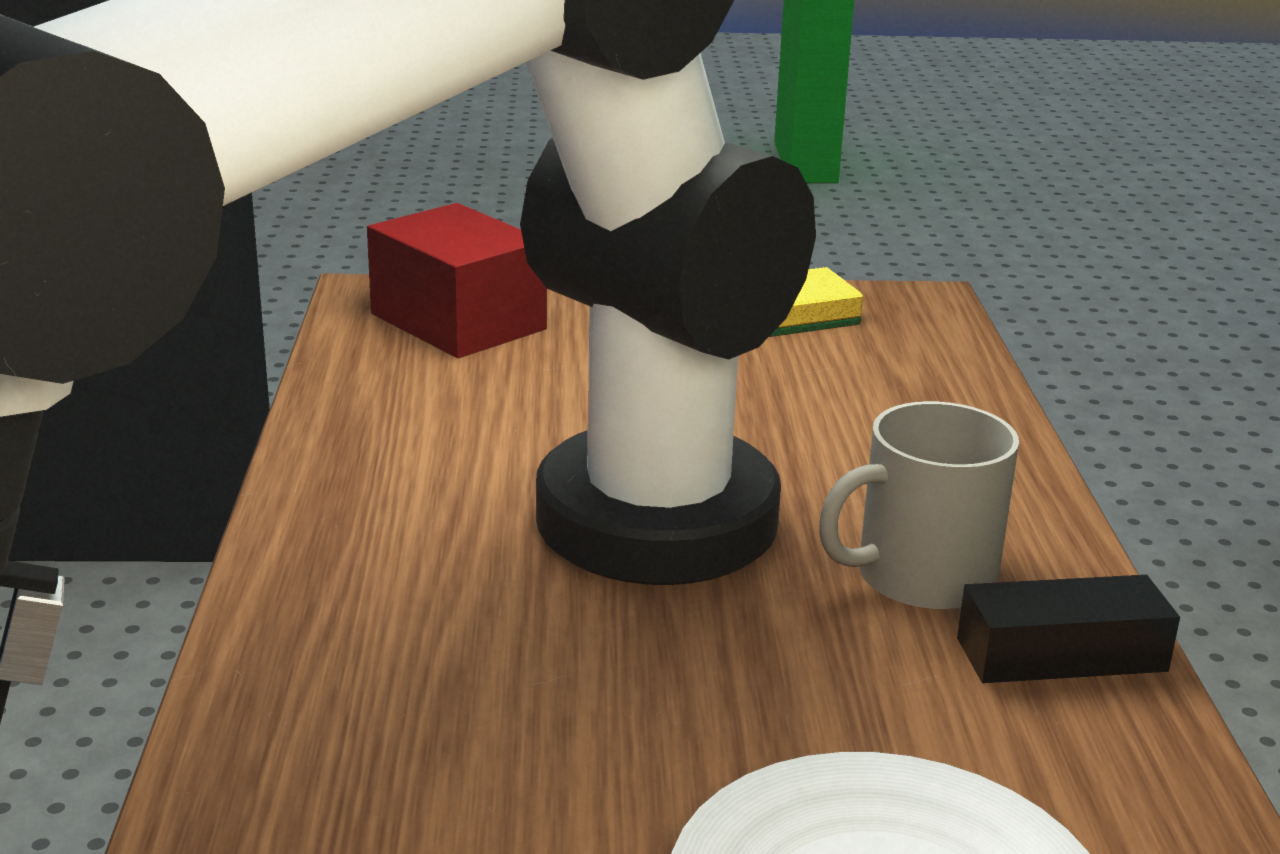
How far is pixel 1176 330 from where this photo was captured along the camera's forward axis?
316.2cm

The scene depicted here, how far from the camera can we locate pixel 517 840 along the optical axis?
28.38 inches

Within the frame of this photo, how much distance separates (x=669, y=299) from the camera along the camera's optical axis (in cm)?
82.8

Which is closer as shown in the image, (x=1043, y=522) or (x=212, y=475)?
(x=1043, y=522)

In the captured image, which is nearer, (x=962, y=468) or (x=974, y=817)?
(x=974, y=817)

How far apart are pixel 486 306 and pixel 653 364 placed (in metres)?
0.321

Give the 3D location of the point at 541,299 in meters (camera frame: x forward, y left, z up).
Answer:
(1.209, 0.073, 0.094)

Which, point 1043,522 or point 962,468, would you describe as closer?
point 962,468

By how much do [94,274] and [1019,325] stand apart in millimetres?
2784

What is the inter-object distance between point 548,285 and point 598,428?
85mm

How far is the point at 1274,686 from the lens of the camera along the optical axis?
6.940ft

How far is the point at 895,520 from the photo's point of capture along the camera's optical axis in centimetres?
88.5

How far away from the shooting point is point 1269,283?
11.157ft

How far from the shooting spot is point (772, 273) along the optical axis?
871 mm

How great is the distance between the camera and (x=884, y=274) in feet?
11.103

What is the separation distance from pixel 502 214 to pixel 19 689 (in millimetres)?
1859

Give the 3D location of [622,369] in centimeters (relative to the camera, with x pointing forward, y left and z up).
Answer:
(88.8, 0.9, 3.1)
